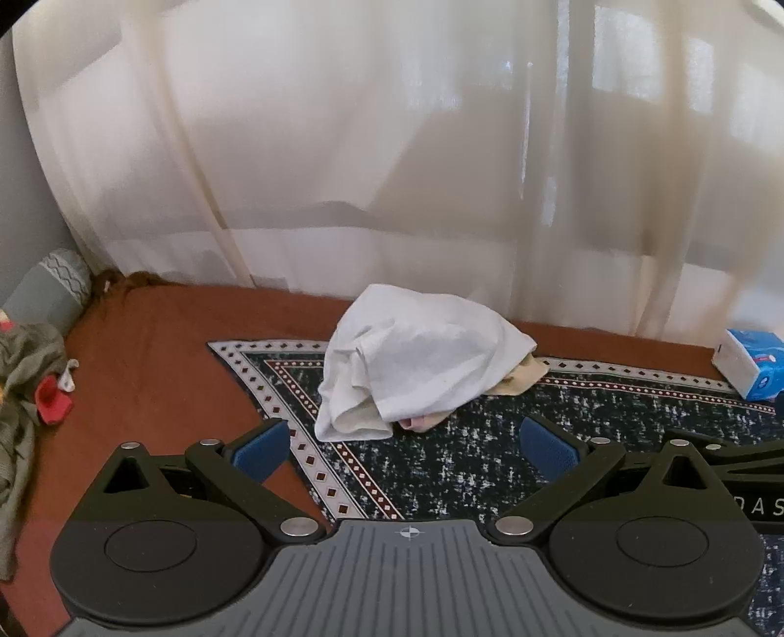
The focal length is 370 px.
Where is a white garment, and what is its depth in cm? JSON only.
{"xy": [404, 352], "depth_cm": 34.2}
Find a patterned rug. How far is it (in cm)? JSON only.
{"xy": [466, 467], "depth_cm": 32.2}
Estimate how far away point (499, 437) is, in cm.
34.2
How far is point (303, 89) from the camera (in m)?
0.327
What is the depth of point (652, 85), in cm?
22.0
